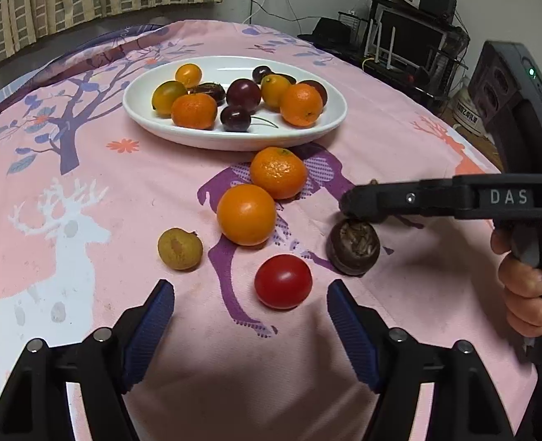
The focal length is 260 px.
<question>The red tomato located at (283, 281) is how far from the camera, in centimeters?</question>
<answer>12.6 cm</answer>
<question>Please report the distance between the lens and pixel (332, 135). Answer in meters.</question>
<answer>0.270 m</answer>
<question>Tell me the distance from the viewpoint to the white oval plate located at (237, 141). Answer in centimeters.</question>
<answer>18.6 cm</answer>
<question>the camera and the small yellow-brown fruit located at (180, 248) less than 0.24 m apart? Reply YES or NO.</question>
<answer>YES</answer>
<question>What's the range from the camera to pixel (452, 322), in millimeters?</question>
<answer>141 mm</answer>
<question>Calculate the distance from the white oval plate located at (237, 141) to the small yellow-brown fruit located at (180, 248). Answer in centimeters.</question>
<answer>9.4 cm</answer>
